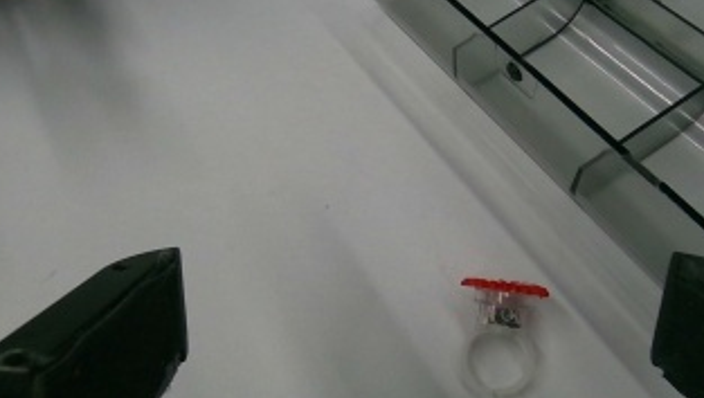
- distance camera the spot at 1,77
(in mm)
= 249
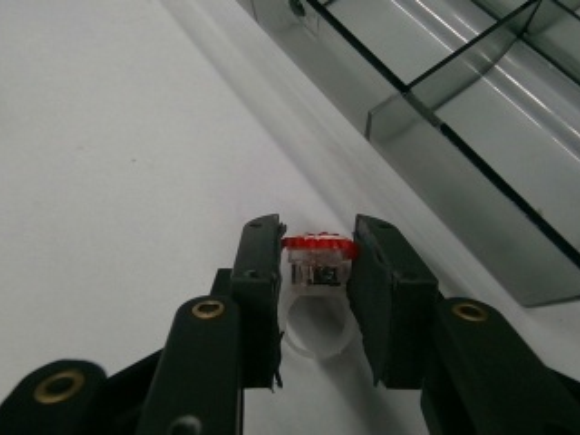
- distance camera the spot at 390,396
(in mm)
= 105
